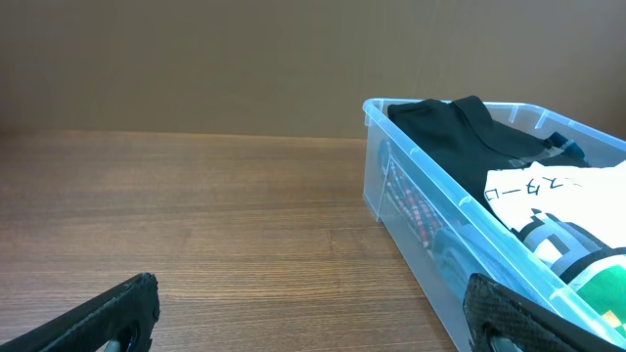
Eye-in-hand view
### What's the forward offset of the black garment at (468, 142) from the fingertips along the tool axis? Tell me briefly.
The black garment is 29 centimetres ahead.

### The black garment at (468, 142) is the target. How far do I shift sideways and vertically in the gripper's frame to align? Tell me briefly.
Shift 18 centimetres to the right and 6 centimetres down.

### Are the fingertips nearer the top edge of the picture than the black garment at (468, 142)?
No.

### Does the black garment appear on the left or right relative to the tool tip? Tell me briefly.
For the black garment, it's right.

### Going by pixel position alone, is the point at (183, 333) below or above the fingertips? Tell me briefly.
In the picture, the point at (183, 333) is below the fingertips.

